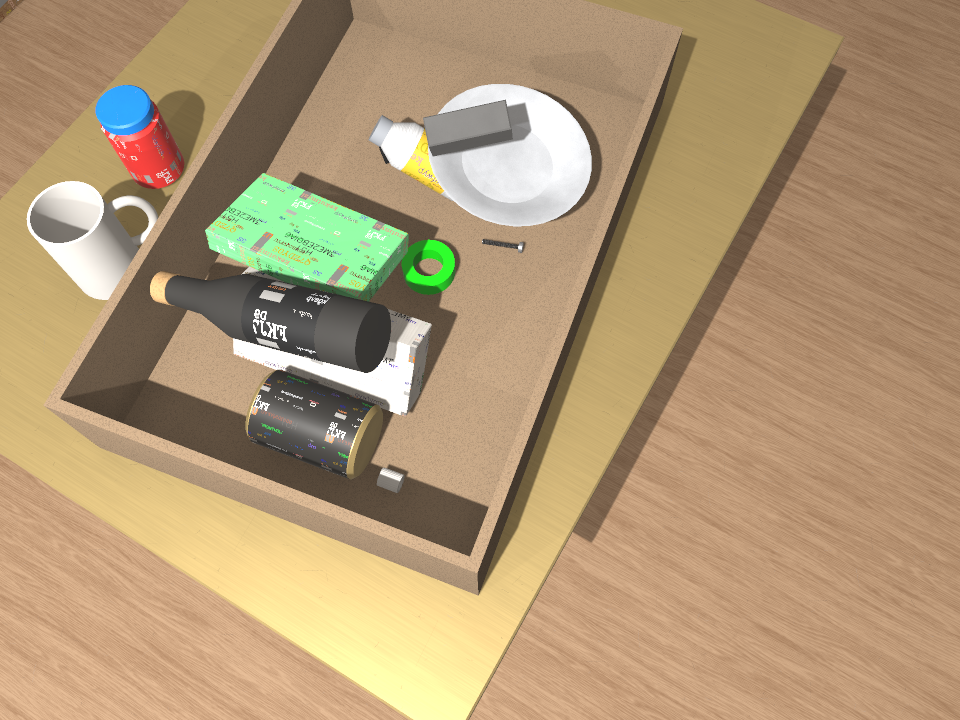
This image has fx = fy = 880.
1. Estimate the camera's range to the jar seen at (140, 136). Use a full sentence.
Seen from the camera, the jar seen at (140, 136) lies at a depth of 903 mm.
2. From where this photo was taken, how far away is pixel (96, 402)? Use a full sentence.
Pixel (96, 402) appears at a camera distance of 815 mm.
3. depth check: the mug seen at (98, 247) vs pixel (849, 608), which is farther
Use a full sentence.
Checking the mug seen at (98, 247) against pixel (849, 608), the farther from the camera turns out to be pixel (849, 608).
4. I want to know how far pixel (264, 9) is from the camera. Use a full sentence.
The estimated depth of pixel (264, 9) from the camera is 1089 mm.
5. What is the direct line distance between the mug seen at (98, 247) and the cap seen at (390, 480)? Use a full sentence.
The direct distance between the mug seen at (98, 247) and the cap seen at (390, 480) works out to 364 mm.
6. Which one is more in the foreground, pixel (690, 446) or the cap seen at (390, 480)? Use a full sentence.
Looking at pixel (690, 446) and the cap seen at (390, 480), what sits nearer the lens is the cap seen at (390, 480).
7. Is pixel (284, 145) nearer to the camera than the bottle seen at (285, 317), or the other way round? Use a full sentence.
In this photo, of the bottle seen at (285, 317) and pixel (284, 145), the one closer to the camera is the bottle seen at (285, 317).
